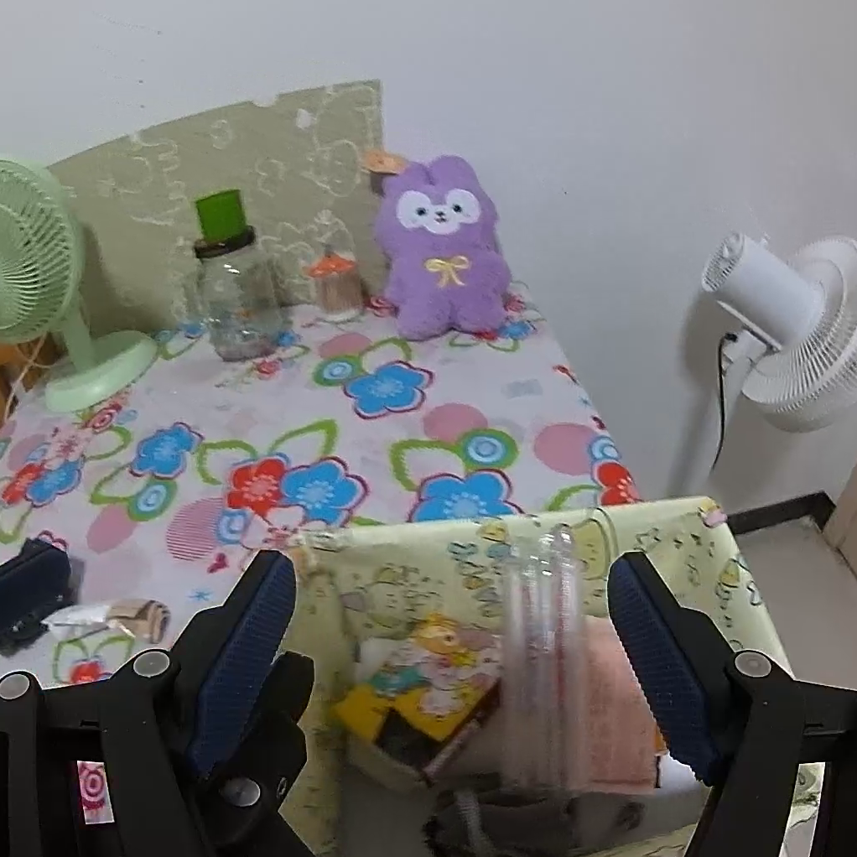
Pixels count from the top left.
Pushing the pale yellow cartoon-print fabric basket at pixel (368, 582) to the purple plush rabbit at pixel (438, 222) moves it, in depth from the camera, farther
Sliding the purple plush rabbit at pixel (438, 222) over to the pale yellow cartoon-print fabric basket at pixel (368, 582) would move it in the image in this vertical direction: down.
